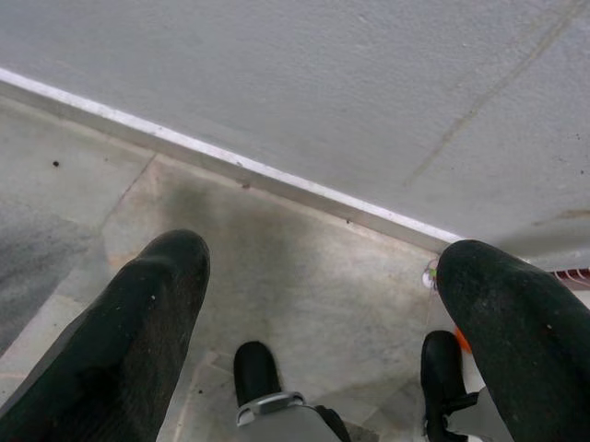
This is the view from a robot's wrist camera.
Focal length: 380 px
### Okay, the surface at column 290, row 214 versus the surface at column 236, row 125: which one's closer to the camera?
[a] the surface at column 290, row 214
[b] the surface at column 236, row 125
[b]

### How far does the pale skirting strip located at column 231, row 165 lie from the point of view of this shot?
[a] 64.1 centimetres
[b] 131.4 centimetres
[a]

### camera to the mottled grey floor located at column 304, row 267 distance pls
[a] 33.9 centimetres
[b] 16.6 centimetres
[c] 69.1 centimetres
[c]

### Along the viewing direction, how far away is the surface at column 331, row 312?
[a] 31.3 centimetres
[b] 14.4 centimetres
[c] 68.1 centimetres
[c]

### Is the surface at column 265, row 110 nearer the camera than the surface at column 482, row 112, or is it the reverse?
[a] the surface at column 265, row 110
[b] the surface at column 482, row 112
[b]

### the depth at the surface at column 3, row 222?
[a] 124.0 centimetres
[b] 229.8 centimetres
[c] 425.9 centimetres
[d] 66.9 centimetres
[d]

### Give me the range from the camera to the surface at column 497, row 212.
[a] 48.6 centimetres
[b] 118.1 centimetres
[c] 75.8 centimetres
[d] 184.2 centimetres
[a]

### The pale skirting strip located at column 231, row 165 is how far from the mottled grey floor located at column 304, row 267?
[a] 22.5 centimetres
[b] 5.5 centimetres
[c] 11.1 centimetres
[a]

